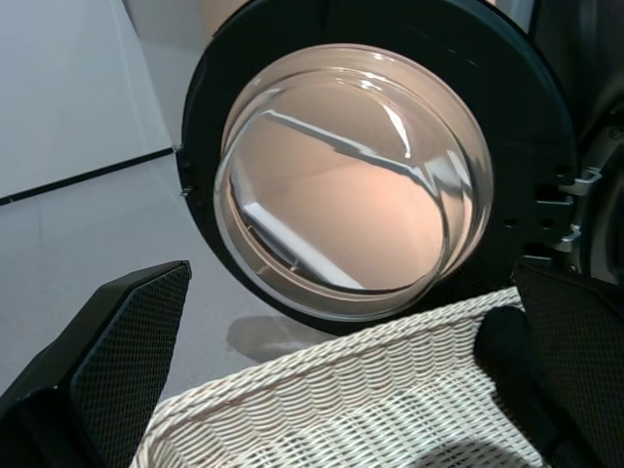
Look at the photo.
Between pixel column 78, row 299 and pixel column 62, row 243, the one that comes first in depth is pixel column 78, row 299.
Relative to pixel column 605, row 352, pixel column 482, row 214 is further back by 28 centimeters.
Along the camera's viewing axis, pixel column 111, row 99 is 148 centimeters out.
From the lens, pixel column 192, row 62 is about 104 centimeters away.
